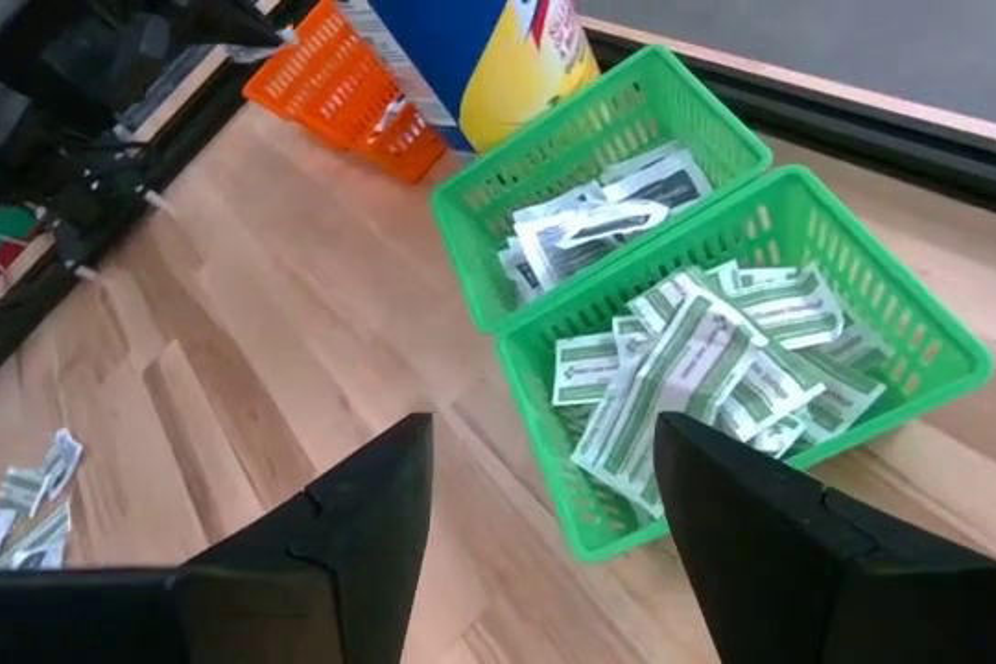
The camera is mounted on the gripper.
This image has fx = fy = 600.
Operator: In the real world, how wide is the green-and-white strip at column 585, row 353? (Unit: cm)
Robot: ~2.7 cm.
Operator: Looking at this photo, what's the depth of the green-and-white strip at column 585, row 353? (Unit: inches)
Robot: ~10.8 in.
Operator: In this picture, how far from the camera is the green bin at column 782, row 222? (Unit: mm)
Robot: ~264 mm.
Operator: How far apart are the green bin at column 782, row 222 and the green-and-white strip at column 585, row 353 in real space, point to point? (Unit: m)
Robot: ~0.105 m.
